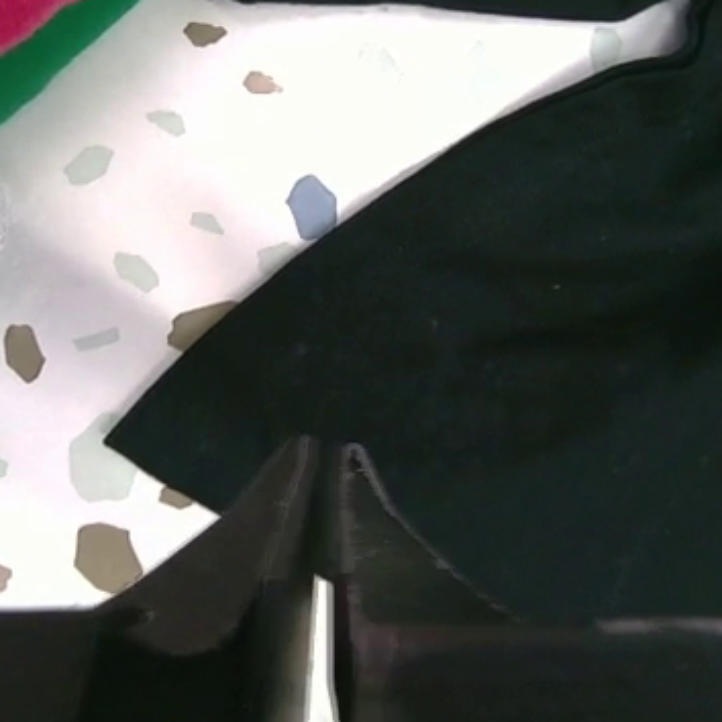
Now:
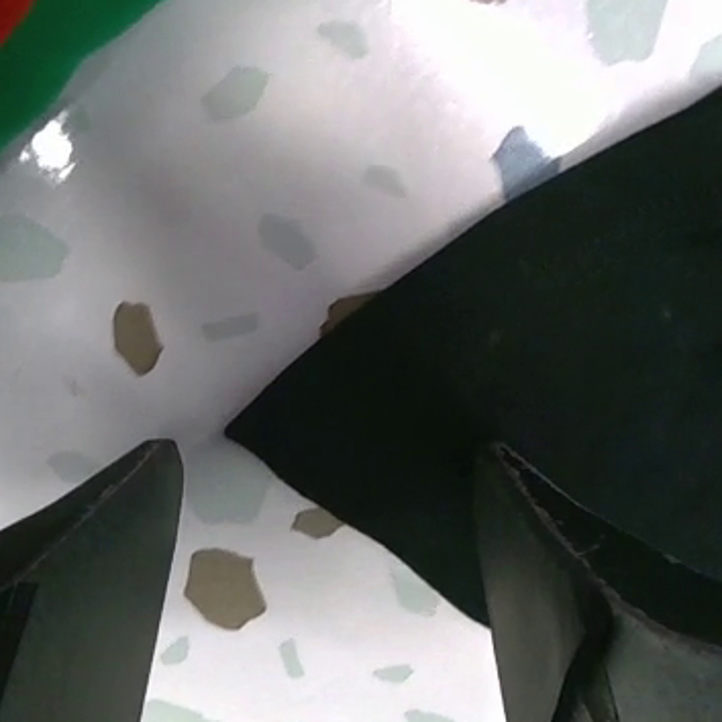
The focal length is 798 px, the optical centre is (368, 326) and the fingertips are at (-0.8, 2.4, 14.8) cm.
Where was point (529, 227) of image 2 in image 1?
[320, 266]
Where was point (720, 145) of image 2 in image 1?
[452, 193]
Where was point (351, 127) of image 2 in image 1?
[177, 185]
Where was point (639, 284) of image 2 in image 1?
[408, 300]
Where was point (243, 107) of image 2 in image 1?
[94, 174]
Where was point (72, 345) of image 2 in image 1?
out of view
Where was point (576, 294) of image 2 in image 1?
[362, 307]
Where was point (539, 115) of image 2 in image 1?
[320, 164]
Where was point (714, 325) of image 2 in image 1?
[468, 328]
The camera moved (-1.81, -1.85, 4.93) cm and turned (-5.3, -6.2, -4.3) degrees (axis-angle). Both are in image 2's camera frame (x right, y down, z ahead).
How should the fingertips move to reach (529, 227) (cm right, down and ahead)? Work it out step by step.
Match in image 1: (320, 266)
Lens distortion: small
Without the rotation = (320, 266) rotated by (5.3, 6.2, 4.3) degrees = (414, 191)
Disparity in x = 414 − 529 = -115 px
Pixels from centre = 414 − 368 = 46 px
Depth = (focal length × move right − pixels from centre × move ahead) / disparity = (798 × (-1.81) − 46 × 4.93) / (-115) = (-1444.38 − 226.78) / (-115) = -1671.16 / (-115) = 14.5 cm
Right of the camera = (x − centre x) × depth / focal length = (529 − 368) × 14.5 / 798 = 2.9 cm
Down from the camera = (y − centre y) × depth / focal length = (227 − 326) × 14.5 / 798 = -1.8 cm
Offset = (right, down, depth) − fingertips = (2.9, -1.8, 14.5) − (-0.8, 2.4, 14.8) = (3.7, -4.2, -0.3) cm
Would the fingertips close on that exact spot? no
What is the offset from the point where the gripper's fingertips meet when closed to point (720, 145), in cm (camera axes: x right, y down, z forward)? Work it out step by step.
Match in image 1: (452, 193)
Lens distortion: small
Without the rotation = (452, 193) rotated by (5.3, 6.2, 4.3) degrees = (556, 123)
Disparity in x = 556 − 720 = -164 px
Pixels from centre = 556 − 368 = 188 px
Depth = (focal length × move right − pixels from centre × move ahead) / disparity = (798 × (-1.81) − 188 × 4.93) / (-164) = (-1444.38 − 926.84) / (-164) = -2371.22 / (-164) = 14.5 cm
Right of the camera = (x − centre x) × depth / focal length = (720 − 368) × 14.5 / 798 = 6.4 cm
Down from the camera = (y − centre y) × depth / focal length = (145 − 326) × 14.5 / 798 = -3.3 cm
Offset = (right, down, depth) − fingertips = (6.4, -3.3, 14.5) − (-0.8, 2.4, 14.8) = (7.2, -5.7, -0.3) cm
Would the fingertips close on that exact spot? no
